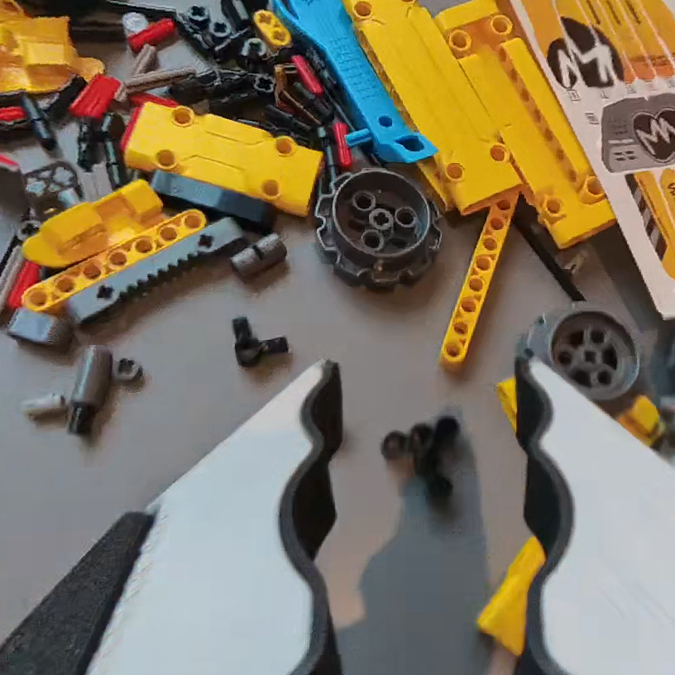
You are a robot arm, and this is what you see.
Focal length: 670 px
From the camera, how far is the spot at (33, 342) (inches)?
7.9 inches.
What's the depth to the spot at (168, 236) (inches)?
8.6 inches.
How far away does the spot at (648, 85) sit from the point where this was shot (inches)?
9.9 inches.
